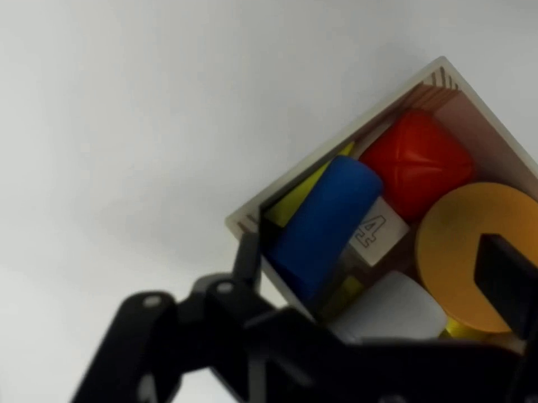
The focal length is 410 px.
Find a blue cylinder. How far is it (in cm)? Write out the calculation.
Pixel: (302, 253)
Edge pixels: (285, 281), (368, 168)
Size in pixels = √((368 - 285)² + (281 - 168)²) = 140 px
Real size ≈ 6.3 cm
Distance from the camera = focal length × real size / size in pixels = 410 × 6.3 / 140 = 18.4 cm
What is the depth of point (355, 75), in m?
0.26
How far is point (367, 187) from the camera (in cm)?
18.6
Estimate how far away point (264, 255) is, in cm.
18.5
